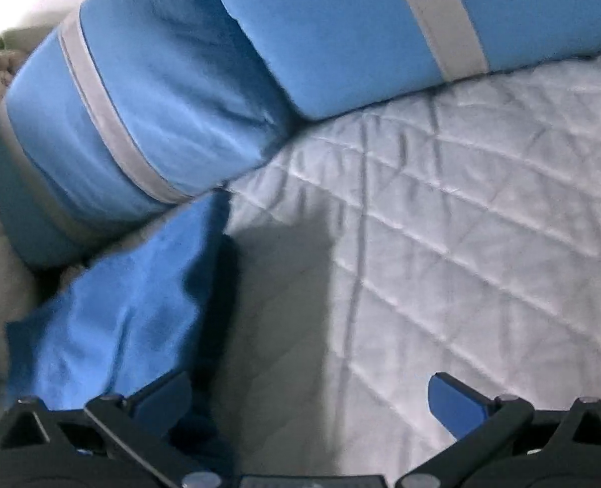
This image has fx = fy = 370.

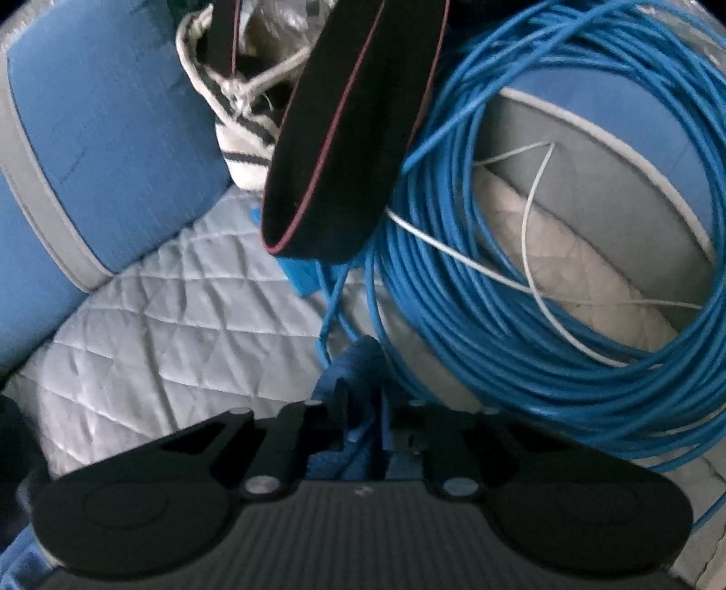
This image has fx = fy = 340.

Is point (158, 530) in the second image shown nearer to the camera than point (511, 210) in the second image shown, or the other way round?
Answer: Closer: point (158, 530) in the second image shown
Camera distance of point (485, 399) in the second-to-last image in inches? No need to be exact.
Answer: Estimated at 4 in.
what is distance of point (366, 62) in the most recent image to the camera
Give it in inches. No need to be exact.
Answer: Close to 6 in.
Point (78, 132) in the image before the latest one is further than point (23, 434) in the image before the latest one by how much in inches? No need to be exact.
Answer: I'd say 14 in.
